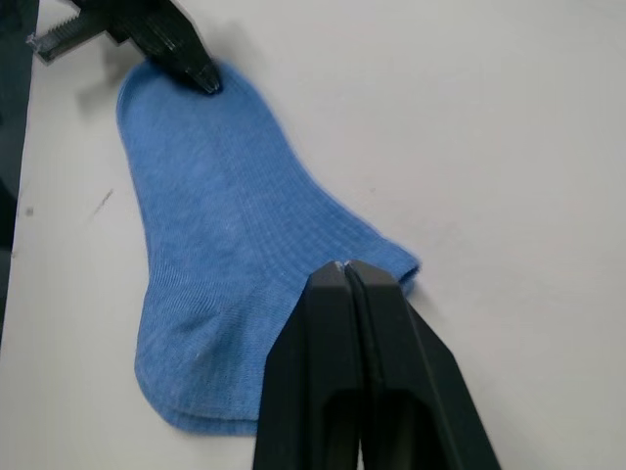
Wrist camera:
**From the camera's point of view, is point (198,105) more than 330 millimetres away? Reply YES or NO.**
NO

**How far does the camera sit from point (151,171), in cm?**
19 centimetres

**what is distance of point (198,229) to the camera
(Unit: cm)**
17 centimetres

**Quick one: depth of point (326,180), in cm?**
19 centimetres

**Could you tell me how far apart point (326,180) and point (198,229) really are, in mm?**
67 millimetres

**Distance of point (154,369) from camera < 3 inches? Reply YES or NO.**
NO

